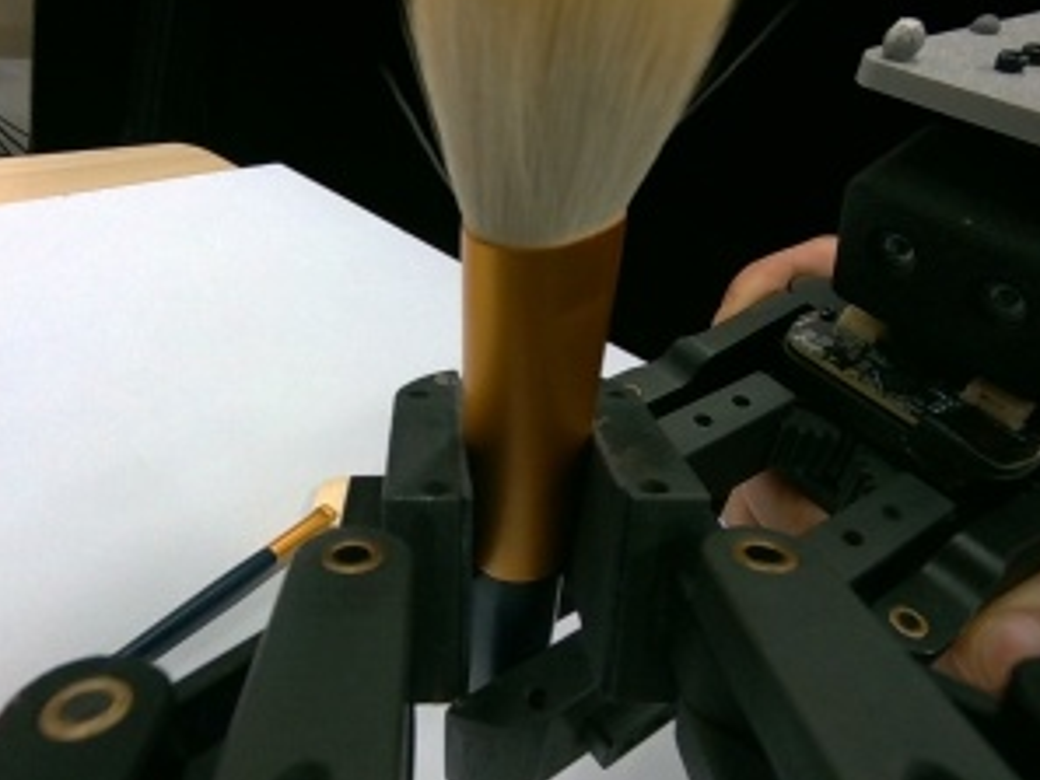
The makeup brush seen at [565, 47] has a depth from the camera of 6 cm.
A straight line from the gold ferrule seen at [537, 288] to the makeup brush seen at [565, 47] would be 2 cm long.
